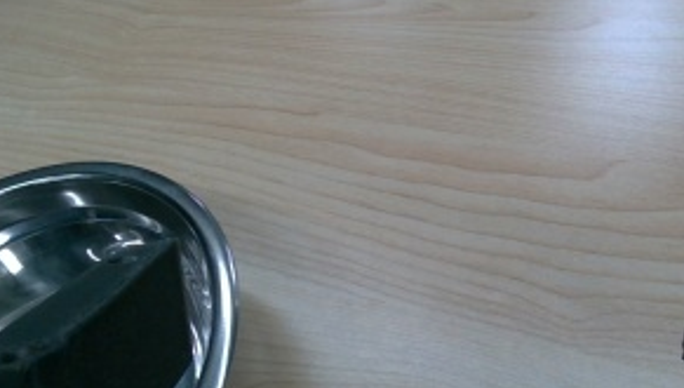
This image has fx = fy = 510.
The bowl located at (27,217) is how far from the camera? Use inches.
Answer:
about 7.6 inches
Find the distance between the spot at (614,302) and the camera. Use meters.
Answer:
about 0.162 meters
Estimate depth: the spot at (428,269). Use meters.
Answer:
about 0.185 meters
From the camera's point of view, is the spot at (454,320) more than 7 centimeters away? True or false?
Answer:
true
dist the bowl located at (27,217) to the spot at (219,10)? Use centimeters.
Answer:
about 18.3 centimeters
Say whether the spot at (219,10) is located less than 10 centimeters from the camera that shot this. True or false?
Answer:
false
